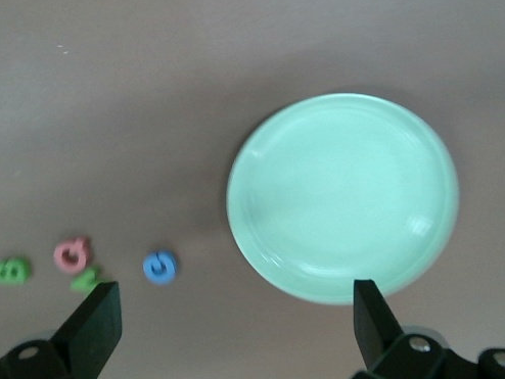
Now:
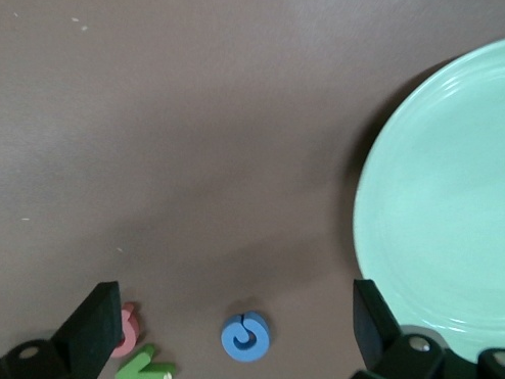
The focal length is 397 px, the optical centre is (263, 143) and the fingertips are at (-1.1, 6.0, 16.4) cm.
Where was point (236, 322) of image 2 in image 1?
[154, 256]
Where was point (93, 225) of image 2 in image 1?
[62, 182]
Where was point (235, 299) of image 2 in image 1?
[154, 241]
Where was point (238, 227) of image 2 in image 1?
[159, 192]
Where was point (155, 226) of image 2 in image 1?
[104, 187]
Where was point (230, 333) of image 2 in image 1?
[149, 263]
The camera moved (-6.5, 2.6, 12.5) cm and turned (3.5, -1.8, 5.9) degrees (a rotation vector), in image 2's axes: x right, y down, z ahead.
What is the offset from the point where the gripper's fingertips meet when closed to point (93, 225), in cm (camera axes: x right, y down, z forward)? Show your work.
Match in image 1: (62, 182)
Lens distortion: small, but there's too little parallax to triangulate reliably
Estimated depth ~ 25.4 cm
Right of the camera = (x - centre x) * depth / focal length = (93 - 263) * 25.4 / 397 = -10.9 cm
Down from the camera = (y - centre y) * depth / focal length = (225 - 143) * 25.4 / 397 = 5.2 cm
From the fingertips = (right, down, depth) - fingertips = (-10.9, 5.2, 25.4) - (-1.1, 6.0, 16.4) = (-9.8, -0.8, 9.0) cm
Would closing now pinch that exact spot? no
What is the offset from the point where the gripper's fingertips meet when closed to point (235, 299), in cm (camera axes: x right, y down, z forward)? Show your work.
Match in image 1: (154, 241)
Lens distortion: small
With the camera's turn undone = (154, 241) rotated by (-3.5, 1.8, -5.9) degrees = (177, 276)
Shift in x = 177 - 235 = -58 px
Pixels from centre = 177 - 263 = -86 px
Depth = (focal length * move right - pixels from centre * move ahead) / shift = (397 * (-6.5) - (-86) * 12.5) / (-58) = (-2580.5 - (-1075)) / (-58) = -1505.5 / (-58) = 26.0 cm
Right of the camera = (x - centre x) * depth / focal length = (235 - 263) * 26.0 / 397 = -1.8 cm
Down from the camera = (y - centre y) * depth / focal length = (299 - 143) * 26.0 / 397 = 10.2 cm
From the fingertips = (right, down, depth) - fingertips = (-1.8, 10.2, 26.0) - (-1.1, 6.0, 16.4) = (-0.7, 4.2, 9.6) cm
Would closing now pinch that exact spot? no
